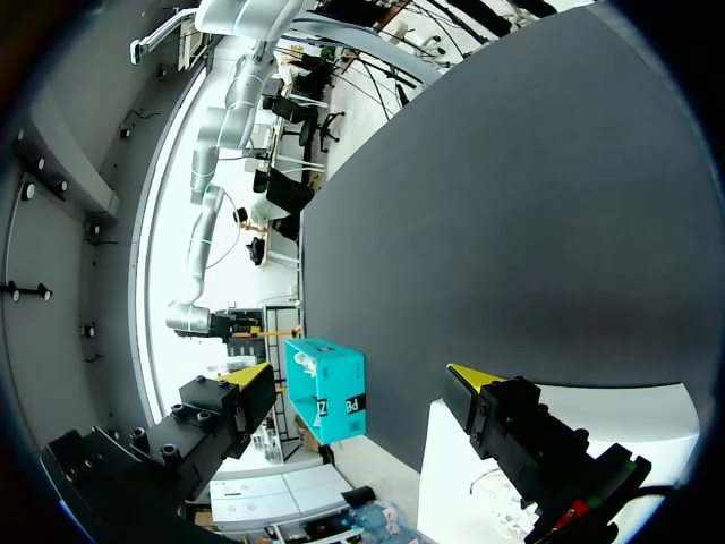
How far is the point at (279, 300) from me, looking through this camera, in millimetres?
The point at (279, 300) sits about 3292 millimetres away.
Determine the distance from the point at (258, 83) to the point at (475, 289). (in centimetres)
82.4 centimetres or so.
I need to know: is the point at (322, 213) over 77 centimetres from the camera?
Yes
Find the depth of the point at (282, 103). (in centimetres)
Maybe 244.3 centimetres.
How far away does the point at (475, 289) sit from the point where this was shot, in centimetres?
38.6 centimetres, roughly.
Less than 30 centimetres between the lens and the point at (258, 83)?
No
